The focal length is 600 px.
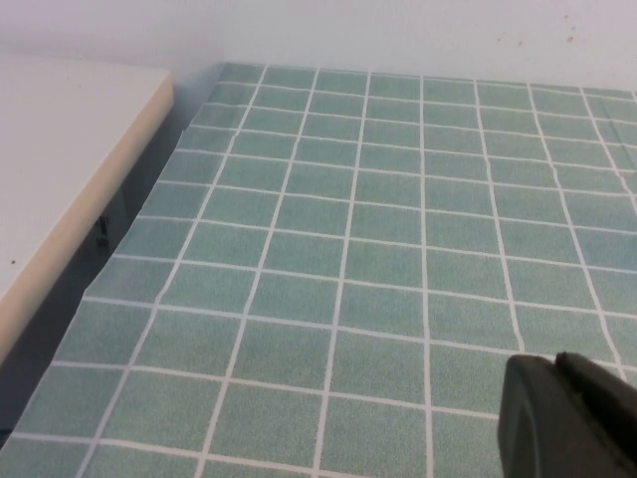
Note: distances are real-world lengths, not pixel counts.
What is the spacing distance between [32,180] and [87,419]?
0.669ft

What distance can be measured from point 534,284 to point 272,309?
148 mm

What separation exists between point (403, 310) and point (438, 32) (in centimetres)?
28.8

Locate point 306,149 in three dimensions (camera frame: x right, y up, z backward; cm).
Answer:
(-1.1, 6.9, -43.9)

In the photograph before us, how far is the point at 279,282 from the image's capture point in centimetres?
33.4

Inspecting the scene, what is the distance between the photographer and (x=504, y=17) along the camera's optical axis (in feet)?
1.63

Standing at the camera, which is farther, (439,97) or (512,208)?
(439,97)

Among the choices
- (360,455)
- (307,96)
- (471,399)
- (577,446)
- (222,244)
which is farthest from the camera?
(307,96)

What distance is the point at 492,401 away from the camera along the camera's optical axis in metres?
0.28

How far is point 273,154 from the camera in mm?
432

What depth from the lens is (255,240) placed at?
361 millimetres

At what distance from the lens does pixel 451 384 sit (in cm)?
28.8

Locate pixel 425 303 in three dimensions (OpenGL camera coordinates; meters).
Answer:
(0.056, -0.031, -0.326)

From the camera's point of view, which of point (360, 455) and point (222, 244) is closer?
point (360, 455)

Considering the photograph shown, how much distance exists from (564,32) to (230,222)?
1.072 ft

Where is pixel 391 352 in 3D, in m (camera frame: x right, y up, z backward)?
(0.035, -0.053, -0.300)

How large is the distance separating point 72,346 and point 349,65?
34.7cm

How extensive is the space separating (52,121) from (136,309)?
0.730ft

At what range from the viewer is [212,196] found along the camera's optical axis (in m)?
0.39

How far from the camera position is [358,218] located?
37.9 cm

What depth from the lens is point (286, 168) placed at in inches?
16.51

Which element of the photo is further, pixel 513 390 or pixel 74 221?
pixel 74 221

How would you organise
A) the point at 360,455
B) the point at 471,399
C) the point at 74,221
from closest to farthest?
the point at 360,455
the point at 471,399
the point at 74,221
